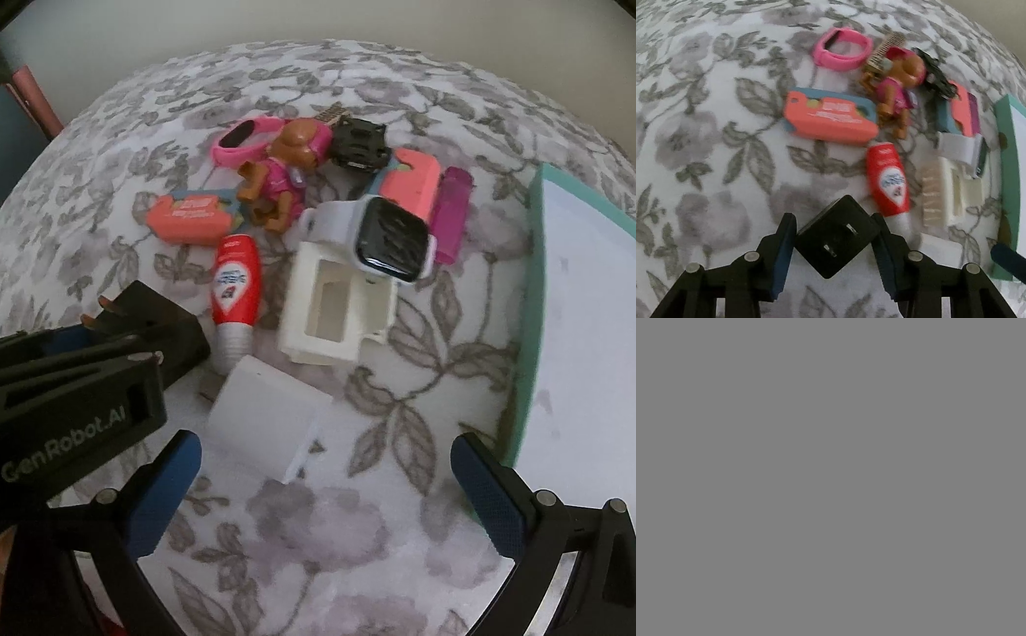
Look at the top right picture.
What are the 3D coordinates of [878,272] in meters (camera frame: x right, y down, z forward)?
(0.036, 0.085, 0.133)

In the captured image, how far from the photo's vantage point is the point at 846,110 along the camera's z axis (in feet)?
0.486

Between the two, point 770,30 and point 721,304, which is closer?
point 721,304

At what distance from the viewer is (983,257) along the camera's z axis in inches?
5.73

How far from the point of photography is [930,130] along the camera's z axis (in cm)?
17.8

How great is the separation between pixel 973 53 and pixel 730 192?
0.382 metres

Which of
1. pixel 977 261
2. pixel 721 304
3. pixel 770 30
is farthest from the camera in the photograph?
pixel 770 30

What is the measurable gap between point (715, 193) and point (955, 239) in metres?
0.207

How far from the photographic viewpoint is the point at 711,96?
0.525 ft

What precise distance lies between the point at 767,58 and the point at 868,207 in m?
0.169

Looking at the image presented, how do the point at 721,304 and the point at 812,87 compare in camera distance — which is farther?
the point at 812,87

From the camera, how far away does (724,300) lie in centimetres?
11.5

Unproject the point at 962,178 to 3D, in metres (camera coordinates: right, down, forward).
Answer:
(0.108, 0.015, 0.141)

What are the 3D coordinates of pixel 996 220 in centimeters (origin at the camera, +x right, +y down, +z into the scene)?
(18.3, 6.5, 16.0)

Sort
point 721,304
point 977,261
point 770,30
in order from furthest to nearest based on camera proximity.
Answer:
point 770,30, point 977,261, point 721,304

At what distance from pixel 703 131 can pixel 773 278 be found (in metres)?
0.139

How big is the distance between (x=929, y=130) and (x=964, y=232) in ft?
0.343

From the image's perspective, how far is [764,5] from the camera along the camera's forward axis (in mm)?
213

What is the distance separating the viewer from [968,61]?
230 millimetres

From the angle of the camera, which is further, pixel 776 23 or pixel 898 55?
pixel 776 23

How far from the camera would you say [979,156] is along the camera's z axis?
4.84 inches

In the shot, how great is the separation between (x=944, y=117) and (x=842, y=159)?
0.350ft

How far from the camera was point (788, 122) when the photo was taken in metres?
0.142
